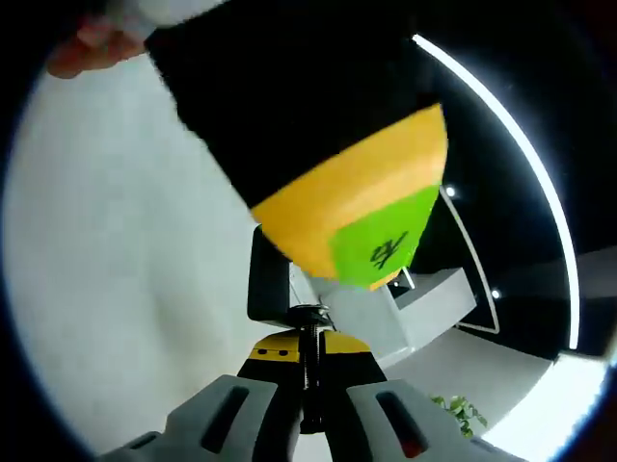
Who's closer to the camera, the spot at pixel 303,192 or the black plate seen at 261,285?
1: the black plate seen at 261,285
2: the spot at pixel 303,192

2: the spot at pixel 303,192

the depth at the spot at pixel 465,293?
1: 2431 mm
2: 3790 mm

1: 2431 mm

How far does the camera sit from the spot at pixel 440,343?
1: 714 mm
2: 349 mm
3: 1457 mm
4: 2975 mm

4: 2975 mm

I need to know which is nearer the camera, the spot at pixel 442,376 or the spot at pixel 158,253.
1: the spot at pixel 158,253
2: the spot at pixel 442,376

1: the spot at pixel 158,253

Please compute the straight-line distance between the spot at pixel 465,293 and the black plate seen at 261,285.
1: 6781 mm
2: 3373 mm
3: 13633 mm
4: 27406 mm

2: 3373 mm

